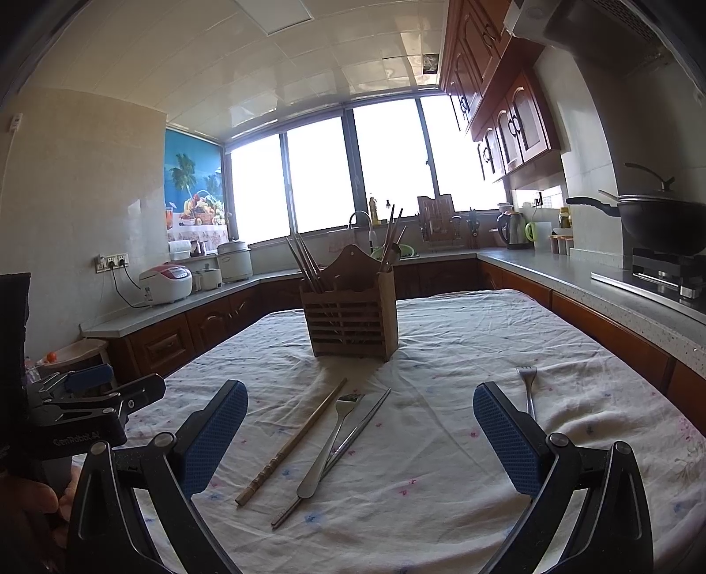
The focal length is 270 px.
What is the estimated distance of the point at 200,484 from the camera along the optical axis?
6.1 centimetres

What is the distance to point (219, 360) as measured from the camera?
50.1cm

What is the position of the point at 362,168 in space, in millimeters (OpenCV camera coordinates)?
(34, -1195, 2208)

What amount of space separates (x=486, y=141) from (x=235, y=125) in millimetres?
2280

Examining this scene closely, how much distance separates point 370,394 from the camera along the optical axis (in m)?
0.331

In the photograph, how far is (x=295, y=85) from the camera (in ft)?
5.362

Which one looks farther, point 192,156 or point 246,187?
point 246,187

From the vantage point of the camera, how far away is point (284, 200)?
240.5 cm

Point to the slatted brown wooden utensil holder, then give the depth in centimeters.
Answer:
[351, 316], 43.2 centimeters

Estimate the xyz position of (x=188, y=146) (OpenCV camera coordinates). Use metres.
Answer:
(-1.543, -1.415, 1.799)

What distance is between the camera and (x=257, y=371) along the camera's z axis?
439mm

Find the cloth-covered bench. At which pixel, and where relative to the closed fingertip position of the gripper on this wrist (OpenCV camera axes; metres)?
(441, 486), offset (0.064, 0.106, 0.041)

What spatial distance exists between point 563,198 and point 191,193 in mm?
2761

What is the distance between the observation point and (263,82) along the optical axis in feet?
4.836

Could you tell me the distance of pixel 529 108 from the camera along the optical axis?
80.6 cm

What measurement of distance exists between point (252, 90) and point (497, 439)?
96.07 inches

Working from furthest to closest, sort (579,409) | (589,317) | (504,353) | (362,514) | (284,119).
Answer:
(284,119) > (589,317) > (504,353) > (579,409) > (362,514)

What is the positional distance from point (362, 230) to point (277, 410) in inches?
76.56

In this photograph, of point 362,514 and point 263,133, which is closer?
point 362,514

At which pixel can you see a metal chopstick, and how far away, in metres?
(339, 454), 0.228 metres

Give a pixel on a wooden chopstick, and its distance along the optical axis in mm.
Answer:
[294, 442], 248 mm
